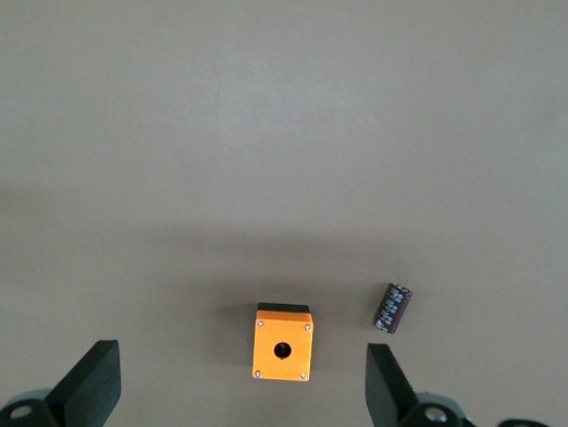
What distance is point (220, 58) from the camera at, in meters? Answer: 0.543 m
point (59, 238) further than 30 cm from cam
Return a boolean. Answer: true
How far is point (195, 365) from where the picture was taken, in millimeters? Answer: 599 mm
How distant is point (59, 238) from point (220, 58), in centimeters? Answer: 32.8 cm
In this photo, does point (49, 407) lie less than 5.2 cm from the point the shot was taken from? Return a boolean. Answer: false
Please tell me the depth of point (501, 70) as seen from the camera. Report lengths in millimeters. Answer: 553 mm
